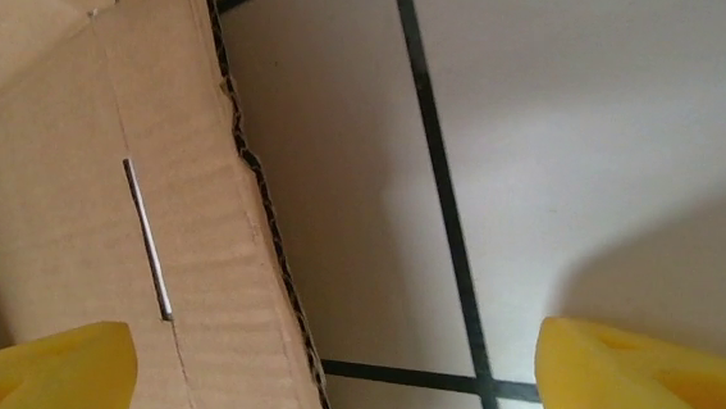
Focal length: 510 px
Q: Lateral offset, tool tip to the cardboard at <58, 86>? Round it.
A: 11 centimetres left, approximately.
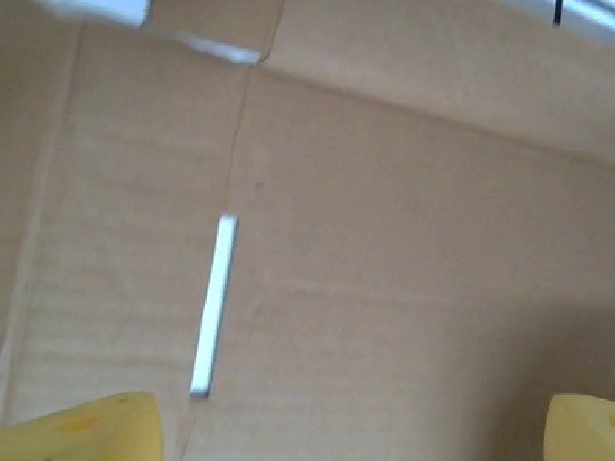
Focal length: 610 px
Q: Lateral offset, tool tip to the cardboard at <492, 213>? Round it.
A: 6 centimetres right, approximately.
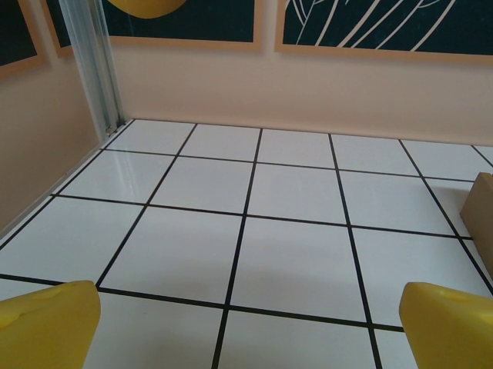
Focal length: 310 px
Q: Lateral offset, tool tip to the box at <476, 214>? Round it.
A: 21 centimetres right, approximately.
